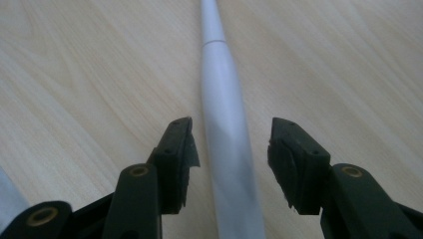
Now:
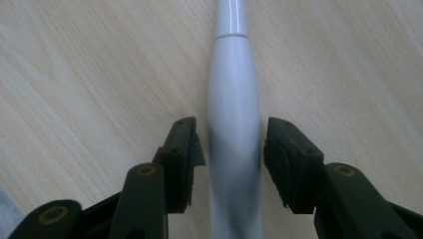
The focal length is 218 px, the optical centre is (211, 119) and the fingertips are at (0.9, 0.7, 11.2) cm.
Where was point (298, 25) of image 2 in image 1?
[262, 37]
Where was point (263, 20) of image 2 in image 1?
[236, 35]
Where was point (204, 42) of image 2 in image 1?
[193, 53]
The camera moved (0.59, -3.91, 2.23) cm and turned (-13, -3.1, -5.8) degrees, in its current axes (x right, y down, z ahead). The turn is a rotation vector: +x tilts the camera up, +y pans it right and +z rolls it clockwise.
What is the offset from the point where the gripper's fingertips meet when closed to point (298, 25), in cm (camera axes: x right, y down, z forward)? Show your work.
In image 1: (262, 37)
Lens distortion: small
Corrected for the turn = (262, 37) rotated by (13, 3.1, 5.8) degrees = (294, -20)
Parallax in y = -20 - 25 = -45 px
Pixels from centre = -20 - 119 = -139 px
Depth = (focal length * move down - pixels from centre * move ahead) / parallax = (218 * (-3.91) - (-139) * 2.23) / (-45) = (-852.38 - (-309.97)) / (-45) = -542.41 / (-45) = 12.1 cm
Right of the camera = (x - centre x) * depth / focal length = (298 - 211) * 12.1 / 218 = 4.8 cm
Down from the camera = (y - centre y) * depth / focal length = (25 - 119) * 12.1 / 218 = -5.2 cm
From the fingertips = (right, down, depth) - fingertips = (4.8, -5.2, 12.1) - (0.9, 0.7, 11.2) = (3.9, -5.9, 0.9) cm
If I closed now, would that point be between the fingertips? no
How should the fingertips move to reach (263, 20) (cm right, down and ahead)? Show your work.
In image 1: (236, 35)
Lens distortion: small
Corrected for the turn = (236, 35) rotated by (13, 3.1, 5.8) degrees = (264, -25)
Parallax in y = -25 - 20 = -45 px
Pixels from centre = -25 - 119 = -144 px
Depth = (focal length * move down - pixels from centre * move ahead) / parallax = (218 * (-3.91) - (-144) * 2.23) / (-45) = (-852.38 - (-321.12)) / (-45) = -531.26 / (-45) = 11.8 cm
Right of the camera = (x - centre x) * depth / focal length = (263 - 211) * 11.8 / 218 = 2.8 cm
Down from the camera = (y - centre y) * depth / focal length = (20 - 119) * 11.8 / 218 = -5.4 cm
From the fingertips = (right, down, depth) - fingertips = (2.8, -5.4, 11.8) - (0.9, 0.7, 11.2) = (1.9, -6.1, 0.6) cm
If I closed now, would that point be between the fingertips? no
